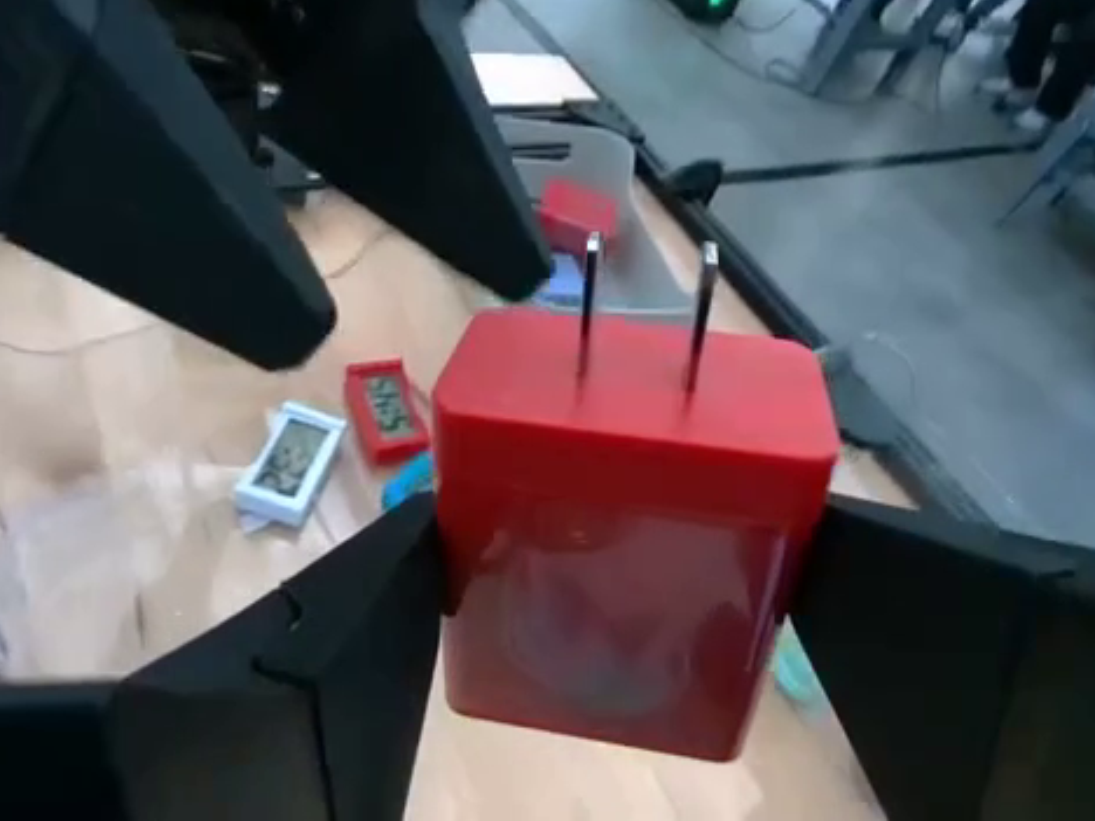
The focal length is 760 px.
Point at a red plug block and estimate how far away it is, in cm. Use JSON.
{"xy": [632, 522], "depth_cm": 8.8}
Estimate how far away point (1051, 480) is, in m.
2.030
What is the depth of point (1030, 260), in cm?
283.5
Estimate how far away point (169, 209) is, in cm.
8.2
